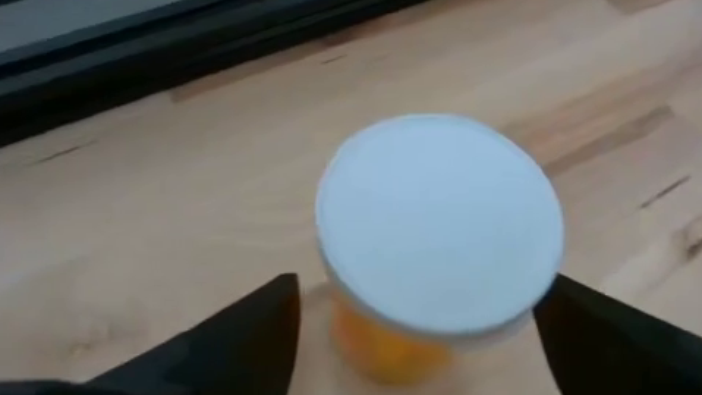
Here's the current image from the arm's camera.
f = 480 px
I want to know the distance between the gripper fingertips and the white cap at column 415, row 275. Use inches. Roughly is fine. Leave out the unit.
1
